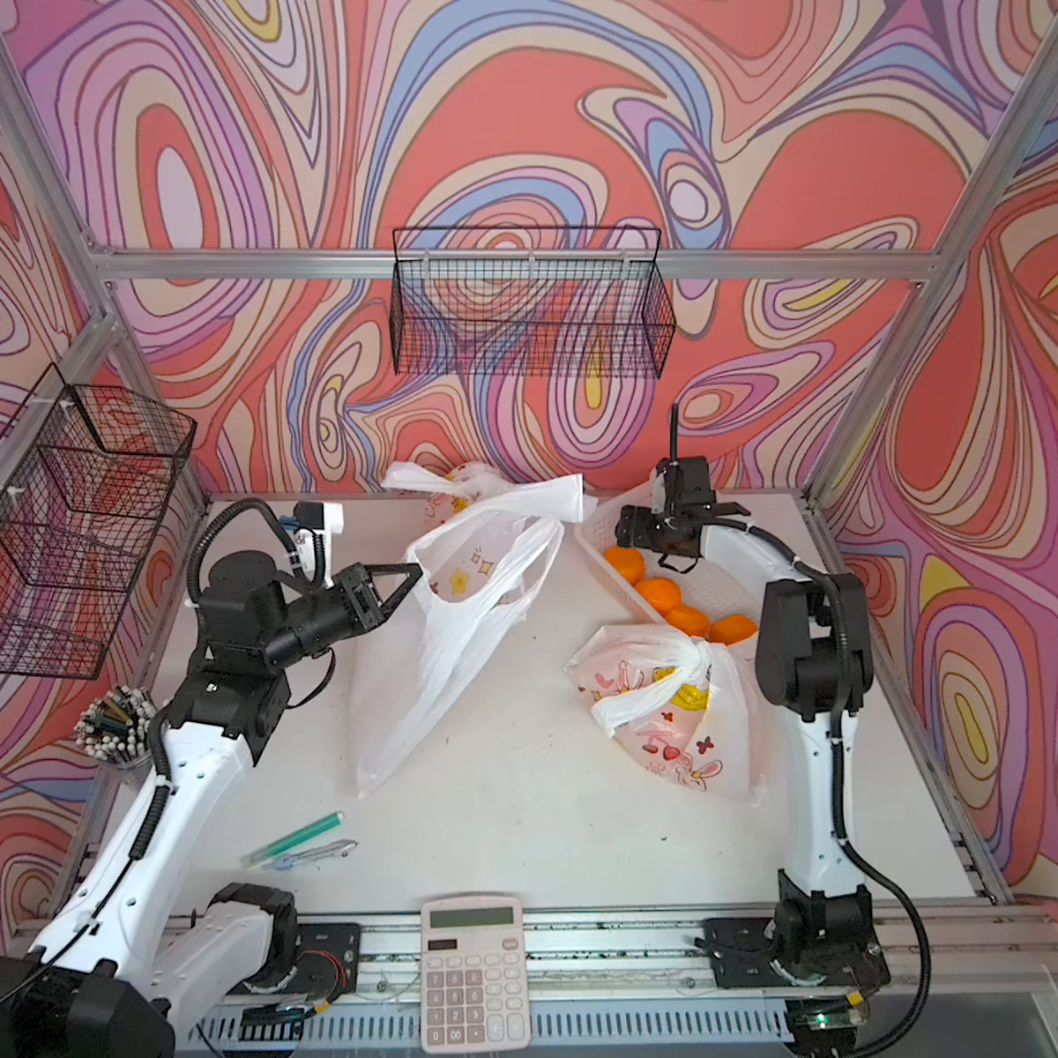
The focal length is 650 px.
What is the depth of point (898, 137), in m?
0.814
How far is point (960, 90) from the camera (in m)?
0.779
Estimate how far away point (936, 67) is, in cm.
76.1
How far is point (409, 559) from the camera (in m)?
0.711
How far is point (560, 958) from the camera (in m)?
0.760
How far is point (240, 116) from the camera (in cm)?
79.8
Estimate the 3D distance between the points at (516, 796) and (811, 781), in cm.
37.8
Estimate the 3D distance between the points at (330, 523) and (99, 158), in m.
0.595
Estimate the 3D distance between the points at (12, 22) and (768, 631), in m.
1.045
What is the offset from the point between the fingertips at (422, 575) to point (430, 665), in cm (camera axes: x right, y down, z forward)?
1.1, 9.2, -3.6
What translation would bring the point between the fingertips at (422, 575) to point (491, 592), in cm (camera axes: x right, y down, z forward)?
7.4, 1.5, -7.7
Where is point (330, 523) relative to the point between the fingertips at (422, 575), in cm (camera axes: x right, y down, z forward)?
-9.0, -5.4, -4.7
